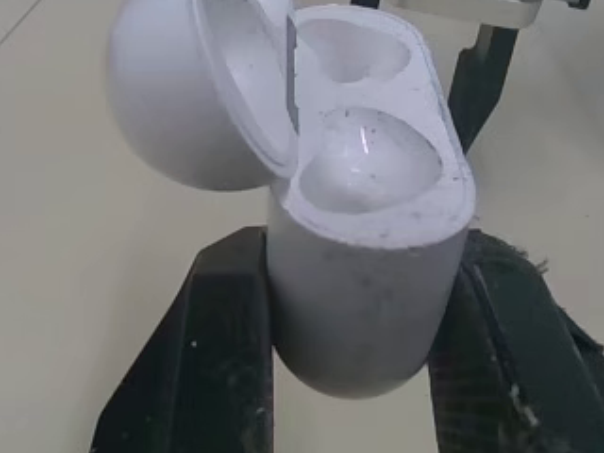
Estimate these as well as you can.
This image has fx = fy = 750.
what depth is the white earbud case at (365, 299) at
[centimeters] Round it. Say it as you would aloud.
seven centimetres
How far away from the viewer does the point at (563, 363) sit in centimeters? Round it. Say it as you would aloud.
seven centimetres
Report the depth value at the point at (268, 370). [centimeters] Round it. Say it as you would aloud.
seven centimetres
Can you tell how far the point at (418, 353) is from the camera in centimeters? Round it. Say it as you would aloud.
eight centimetres
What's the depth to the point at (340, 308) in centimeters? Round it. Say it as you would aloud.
seven centimetres
